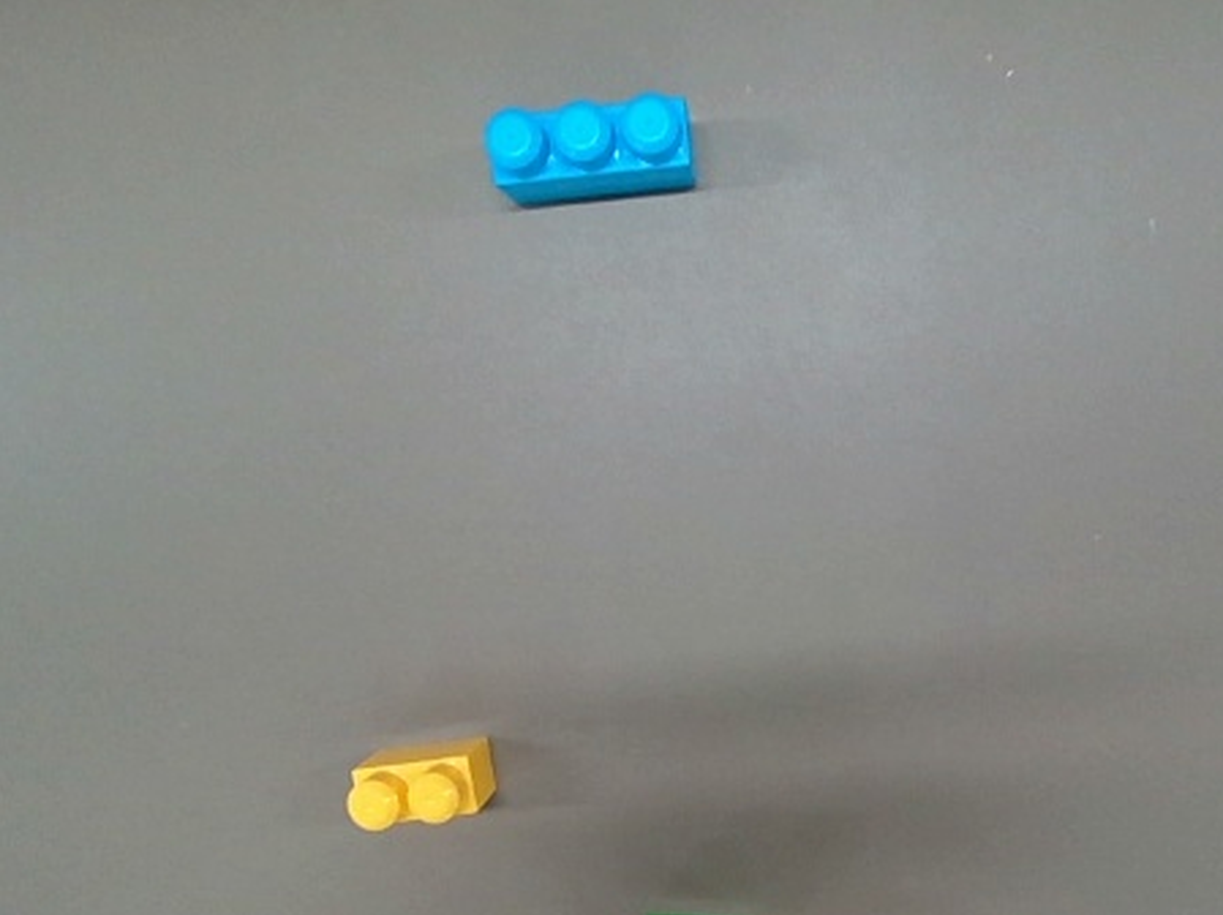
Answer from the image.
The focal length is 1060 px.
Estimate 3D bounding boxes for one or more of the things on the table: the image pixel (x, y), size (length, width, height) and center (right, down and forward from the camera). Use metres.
1. blue toy brick: [644, 142], [0.093, 0.036, 0.049], [-0.005, -0.142, 0.532] m
2. yellow toy brick: [437, 782], [0.067, 0.034, 0.052], [-0.095, 0.167, 0.549] m

